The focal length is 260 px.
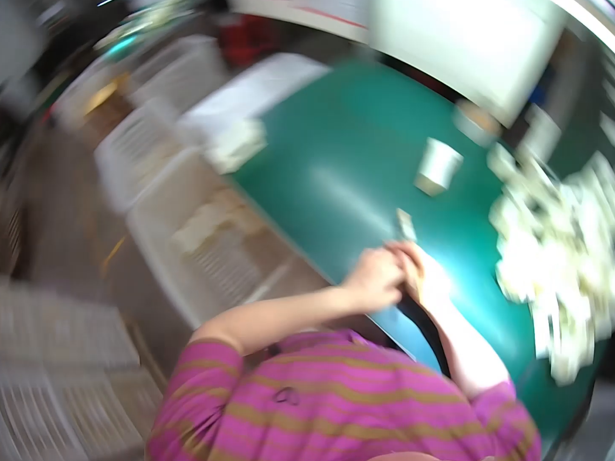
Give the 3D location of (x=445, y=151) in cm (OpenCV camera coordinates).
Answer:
(28.0, -16.0, 45.7)

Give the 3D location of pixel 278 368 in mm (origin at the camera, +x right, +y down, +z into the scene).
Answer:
(-33, 158, 269)

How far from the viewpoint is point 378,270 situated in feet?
1.350

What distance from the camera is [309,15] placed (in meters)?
0.676

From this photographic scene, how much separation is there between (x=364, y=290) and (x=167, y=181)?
0.715 meters

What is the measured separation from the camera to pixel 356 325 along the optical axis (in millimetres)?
558

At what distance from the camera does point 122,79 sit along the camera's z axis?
1042 millimetres

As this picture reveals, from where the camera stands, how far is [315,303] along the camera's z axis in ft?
1.221

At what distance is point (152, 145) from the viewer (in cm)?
103.3

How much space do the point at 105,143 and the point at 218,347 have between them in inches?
44.02

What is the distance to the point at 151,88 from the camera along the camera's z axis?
115.6 centimetres

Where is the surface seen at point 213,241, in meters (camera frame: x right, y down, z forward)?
(-0.349, 0.041, 0.922)

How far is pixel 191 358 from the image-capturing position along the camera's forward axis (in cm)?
27.5

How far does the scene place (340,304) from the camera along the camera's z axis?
1.230 feet

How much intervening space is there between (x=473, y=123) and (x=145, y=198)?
0.988 metres
